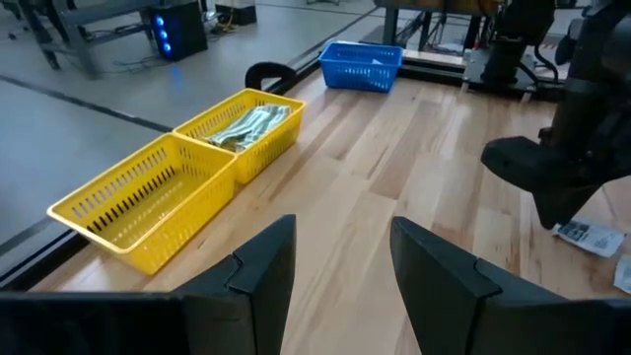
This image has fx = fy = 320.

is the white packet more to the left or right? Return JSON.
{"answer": "right"}
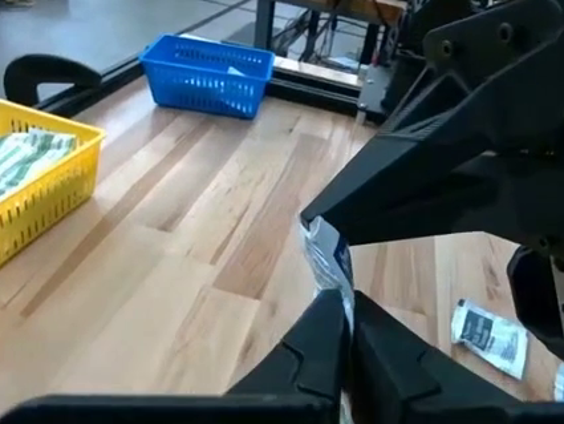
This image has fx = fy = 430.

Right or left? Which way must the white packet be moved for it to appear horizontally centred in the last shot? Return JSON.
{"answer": "left"}
